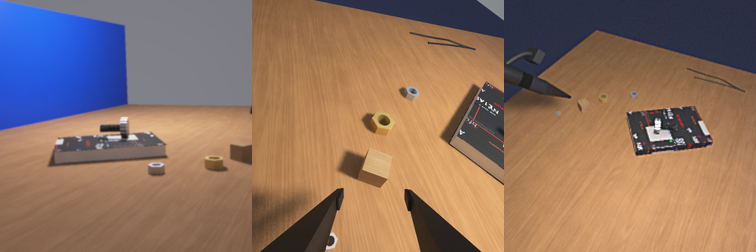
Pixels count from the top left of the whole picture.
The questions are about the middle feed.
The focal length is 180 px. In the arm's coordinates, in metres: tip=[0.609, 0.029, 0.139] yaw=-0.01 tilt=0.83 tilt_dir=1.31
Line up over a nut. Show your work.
Nut: at (335, 241)
Going straight down, the gripper lands at: (355, 215)
Gap right in the picture: about -0.019 m
Gap up in the picture: about -0.026 m
Picture right, in the arm's axes = (cos(yaw), sin(yaw)) = (cos(-0.01), sin(-0.01)) = (1.000, -0.010)
Picture up, in the arm's axes = (-sin(yaw), cos(yaw)) = (0.010, 1.000)
Move = gap right * picture right + gap up * picture up = -0.019 * (1.000, -0.010) + (-0.026) * (0.010, 1.000) = (-0.019, -0.026) m
Target = tip + move = (0.609, 0.029) + (-0.019, -0.026) = (0.590, 0.003) m
Length of the move = sqrt((-0.019)^2 + (-0.026)^2) = 0.032 m
Lined up already (within 0.02 m)? 0.032 >= 0.02, so no
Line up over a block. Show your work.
Block: at (375, 168)
Going straight down, the gripper lands at: (355, 215)
Gap right in the picture: about 0.014 m
Gap up in the picture: about 0.044 m
Picture right, in the arm's axes = (cos(yaw), sin(yaw)) = (cos(-0.01), sin(-0.01)) = (1.000, -0.010)
Picture up, in the arm's axes = (-sin(yaw), cos(yaw)) = (0.010, 1.000)
Move = gap right * picture right + gap up * picture up = 0.014 * (1.000, -0.010) + 0.044 * (0.010, 1.000) = (0.014, 0.044) m
Target = tip + move = (0.609, 0.029) + (0.014, 0.044) = (0.623, 0.073) m
Length of the move = sqrt(0.014^2 + 0.044^2) = 0.046 m
Lined up already (within 0.02 m)? 0.046 >= 0.02, so no
